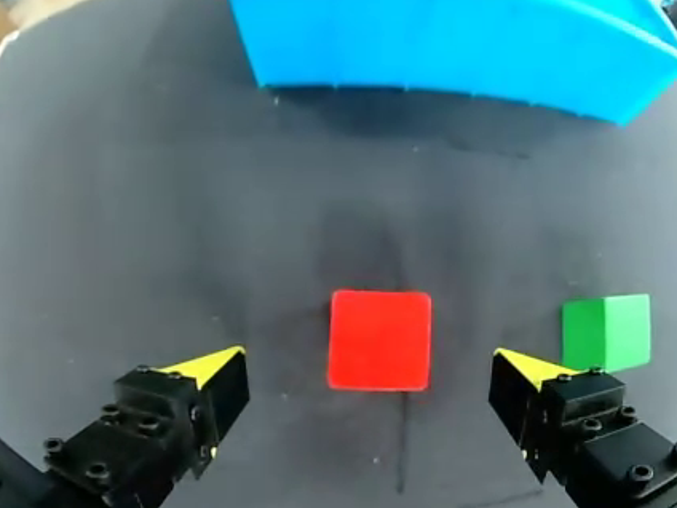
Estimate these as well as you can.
For my lab report, what is the width of the red cube located at (377, 326)? 2.9 centimeters
Distance from the red cube located at (377, 326) to the green cube located at (607, 329)? 8.7 centimeters
What's the distance to the green cube located at (607, 329) from the camera position? 9.9 centimeters
Say the depth of the red cube located at (377, 326). 9.5 centimeters
